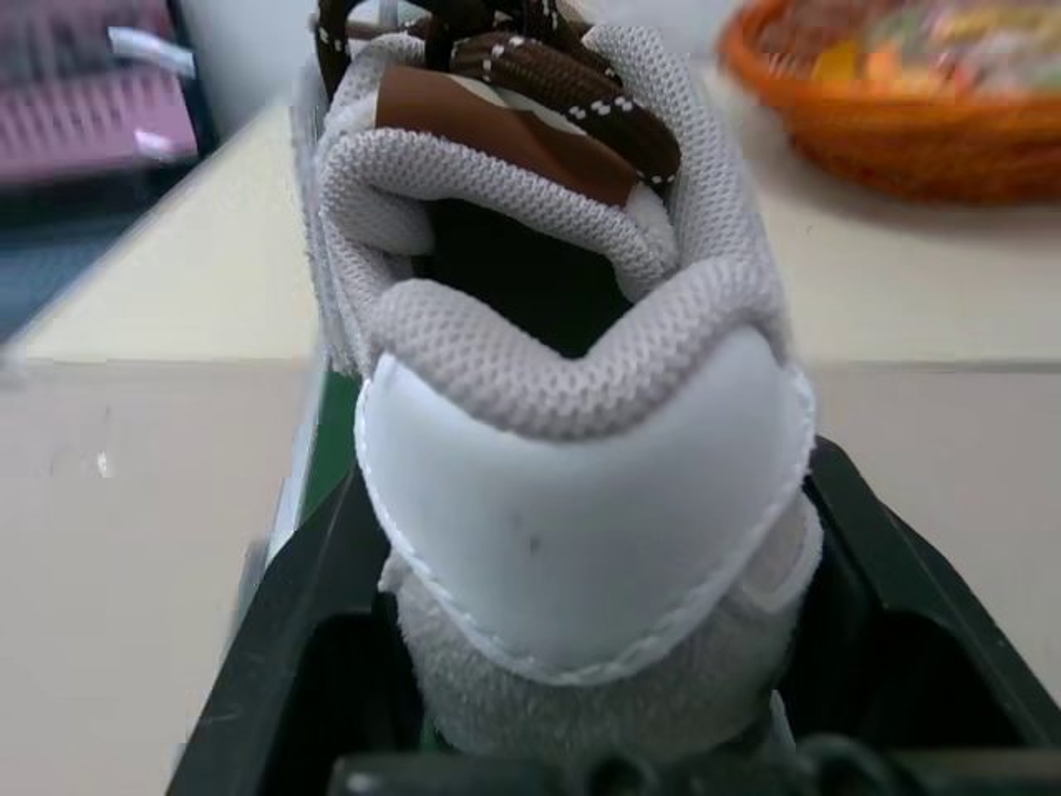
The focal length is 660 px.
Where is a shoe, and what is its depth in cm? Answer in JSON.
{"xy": [584, 430], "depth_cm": 5.4}
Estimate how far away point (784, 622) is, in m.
0.062
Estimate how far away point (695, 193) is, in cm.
6.5
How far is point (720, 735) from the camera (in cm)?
6.2
